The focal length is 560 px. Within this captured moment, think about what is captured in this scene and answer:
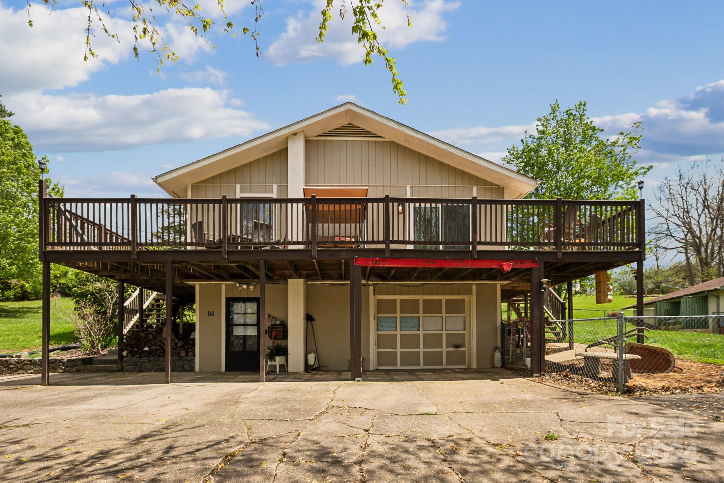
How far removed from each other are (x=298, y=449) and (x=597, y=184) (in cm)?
2648

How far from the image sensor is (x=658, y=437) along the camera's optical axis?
21.5 ft

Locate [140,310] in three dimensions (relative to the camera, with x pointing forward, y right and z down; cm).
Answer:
(1727, -678, 210)

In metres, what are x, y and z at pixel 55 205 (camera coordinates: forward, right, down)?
(11.67, -6.36, -0.76)

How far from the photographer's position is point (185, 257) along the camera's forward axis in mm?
11797

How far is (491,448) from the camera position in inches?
250

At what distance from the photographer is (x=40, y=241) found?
11711 mm

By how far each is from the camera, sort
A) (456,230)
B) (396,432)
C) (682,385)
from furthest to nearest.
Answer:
(456,230) > (682,385) > (396,432)

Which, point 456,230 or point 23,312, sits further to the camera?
point 23,312

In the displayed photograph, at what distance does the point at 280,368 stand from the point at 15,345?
456 inches

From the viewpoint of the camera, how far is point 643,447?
20.4 ft

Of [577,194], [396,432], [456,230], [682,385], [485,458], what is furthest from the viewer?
[577,194]

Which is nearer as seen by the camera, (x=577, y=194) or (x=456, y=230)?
(x=456, y=230)

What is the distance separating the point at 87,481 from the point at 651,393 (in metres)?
8.20

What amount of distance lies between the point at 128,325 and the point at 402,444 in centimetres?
1293

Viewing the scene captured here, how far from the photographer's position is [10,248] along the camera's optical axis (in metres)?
25.7

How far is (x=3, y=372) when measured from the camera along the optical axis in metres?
14.1

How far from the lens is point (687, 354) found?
16.9 metres

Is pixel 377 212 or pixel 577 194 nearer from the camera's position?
pixel 377 212

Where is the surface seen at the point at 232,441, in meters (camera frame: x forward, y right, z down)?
(6.69, -1.54, 2.38)

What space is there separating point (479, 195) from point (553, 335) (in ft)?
17.7

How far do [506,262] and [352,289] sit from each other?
132 inches

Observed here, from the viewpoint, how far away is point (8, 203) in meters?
25.9
